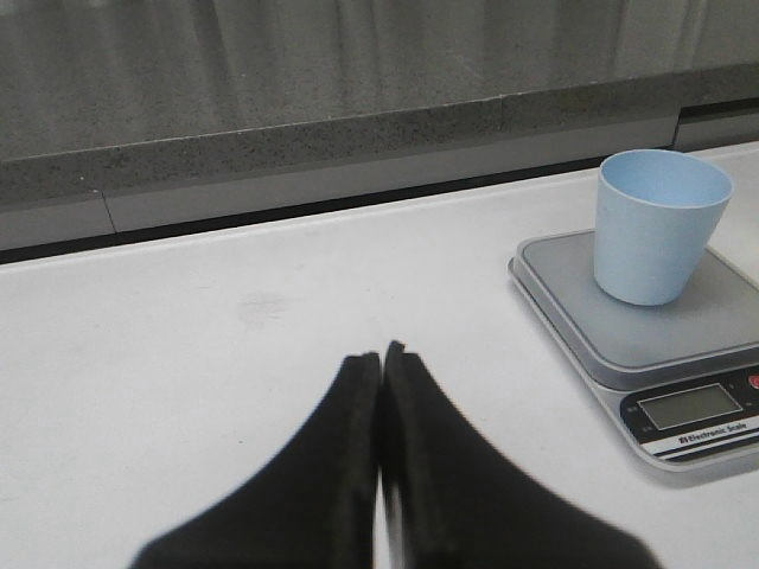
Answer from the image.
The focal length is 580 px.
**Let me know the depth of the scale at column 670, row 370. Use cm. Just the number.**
35.1

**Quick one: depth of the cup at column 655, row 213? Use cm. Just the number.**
34.1

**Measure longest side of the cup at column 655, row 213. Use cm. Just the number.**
10.2

